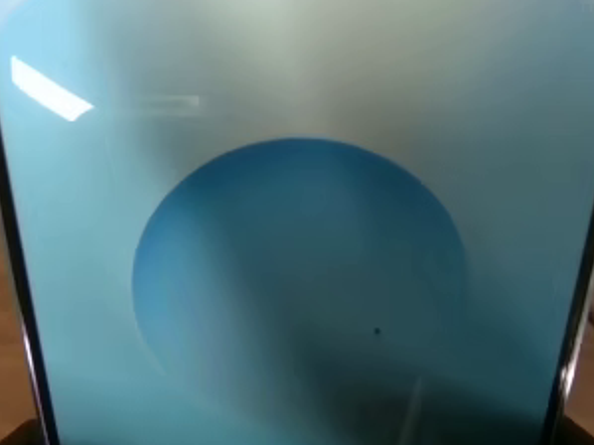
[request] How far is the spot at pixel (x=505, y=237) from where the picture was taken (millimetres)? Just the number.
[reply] 79
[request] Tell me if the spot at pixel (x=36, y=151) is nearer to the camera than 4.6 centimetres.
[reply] No
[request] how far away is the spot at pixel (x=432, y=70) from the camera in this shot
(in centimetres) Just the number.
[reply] 7.1
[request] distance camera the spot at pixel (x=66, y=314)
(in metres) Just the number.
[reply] 0.080
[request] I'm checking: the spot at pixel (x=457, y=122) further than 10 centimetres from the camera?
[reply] No
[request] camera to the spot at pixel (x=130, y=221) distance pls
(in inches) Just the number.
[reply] 3.0
